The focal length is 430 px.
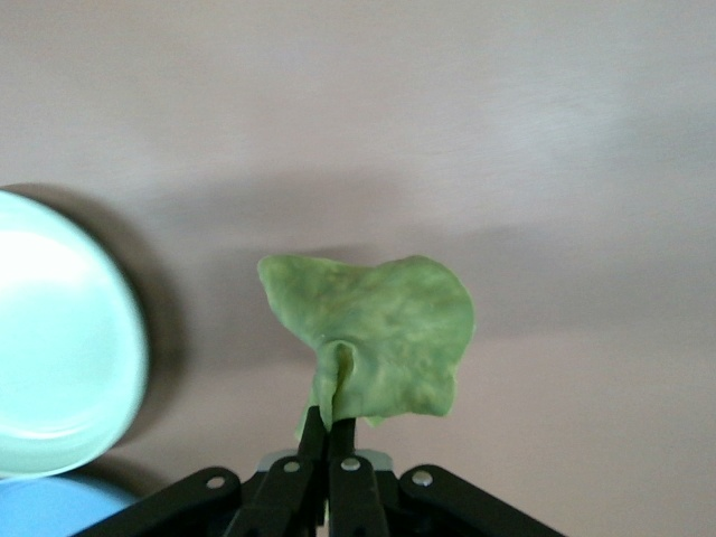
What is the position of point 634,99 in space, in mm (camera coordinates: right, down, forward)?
(160, -100, 249)

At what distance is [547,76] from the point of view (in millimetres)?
249

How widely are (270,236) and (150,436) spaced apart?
0.589ft

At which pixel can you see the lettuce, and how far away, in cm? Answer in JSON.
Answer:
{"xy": [375, 342], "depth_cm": 15.5}

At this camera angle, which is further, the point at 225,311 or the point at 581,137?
the point at 225,311

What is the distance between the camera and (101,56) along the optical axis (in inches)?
10.21

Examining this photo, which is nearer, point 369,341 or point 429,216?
point 369,341

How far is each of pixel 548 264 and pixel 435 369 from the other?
152 mm

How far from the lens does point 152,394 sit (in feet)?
1.019

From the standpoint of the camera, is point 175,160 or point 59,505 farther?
point 59,505

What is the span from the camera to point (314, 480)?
0.380 feet

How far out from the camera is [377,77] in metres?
0.254

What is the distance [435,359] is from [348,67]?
182 mm

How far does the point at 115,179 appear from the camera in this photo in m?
0.276

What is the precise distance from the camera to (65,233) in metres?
0.266

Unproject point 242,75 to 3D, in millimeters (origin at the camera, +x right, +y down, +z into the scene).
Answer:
(-71, -117, 258)

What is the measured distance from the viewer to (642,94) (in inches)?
9.79

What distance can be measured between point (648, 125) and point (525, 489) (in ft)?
0.843
